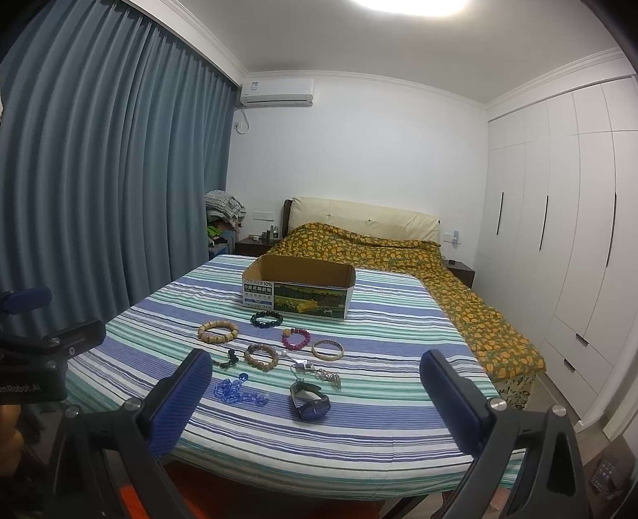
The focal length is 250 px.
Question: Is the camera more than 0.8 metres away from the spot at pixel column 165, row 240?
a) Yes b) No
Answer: a) Yes

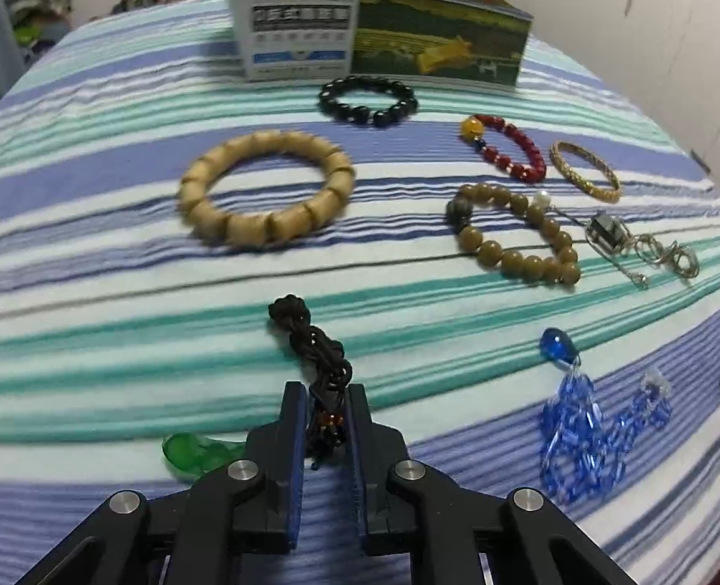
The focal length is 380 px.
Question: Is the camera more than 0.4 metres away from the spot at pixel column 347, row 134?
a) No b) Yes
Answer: a) No

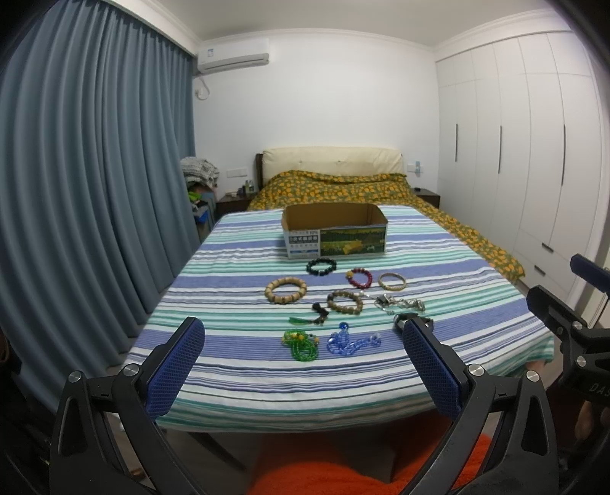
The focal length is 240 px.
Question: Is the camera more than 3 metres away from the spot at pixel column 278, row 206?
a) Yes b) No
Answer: b) No

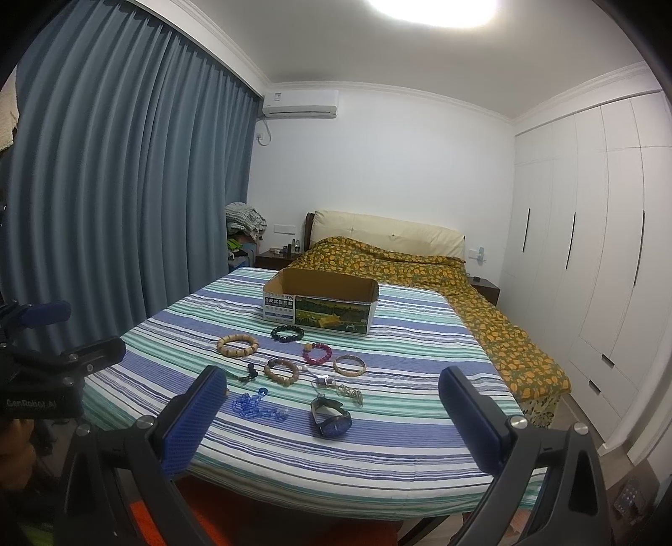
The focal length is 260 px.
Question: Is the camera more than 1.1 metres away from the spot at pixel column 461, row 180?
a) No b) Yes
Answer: b) Yes

